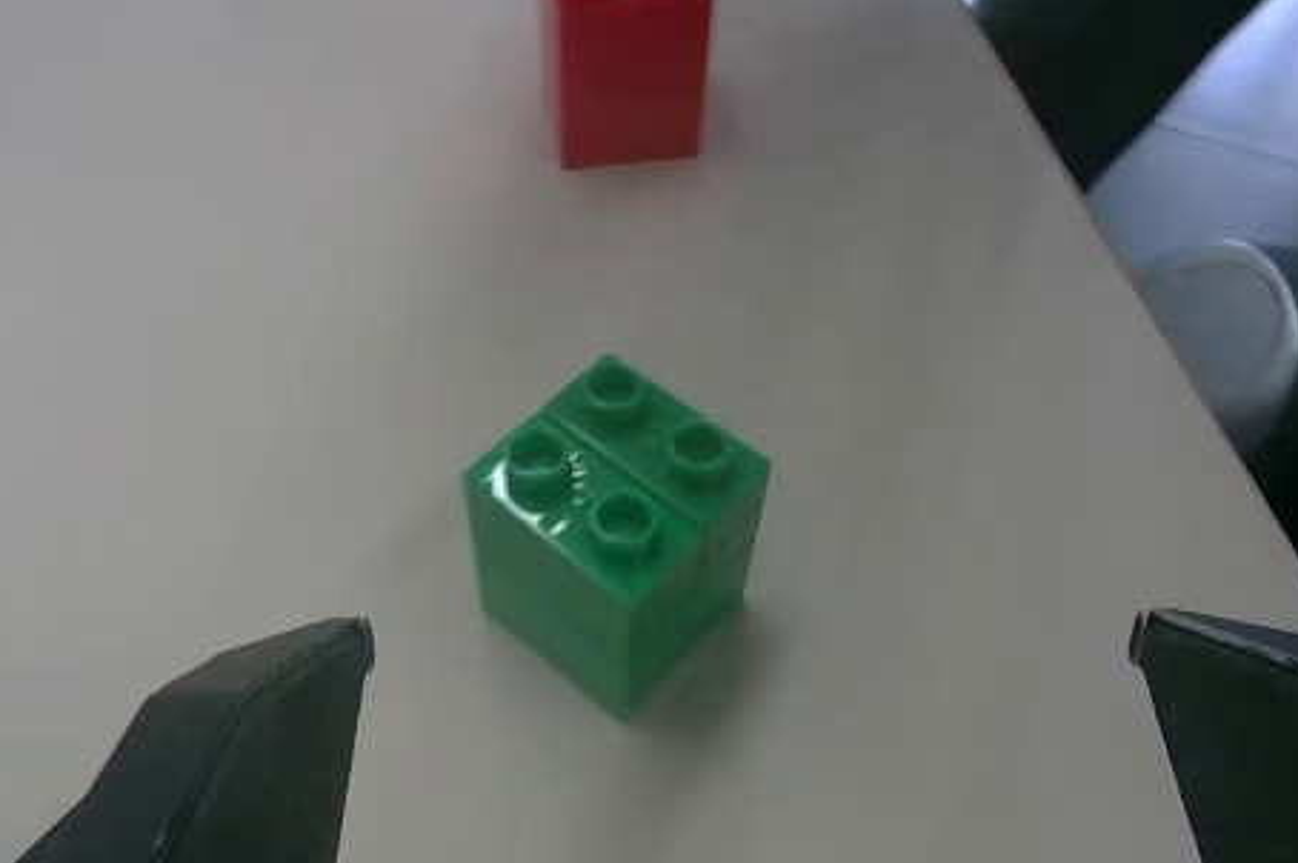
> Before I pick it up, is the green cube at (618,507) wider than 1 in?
yes
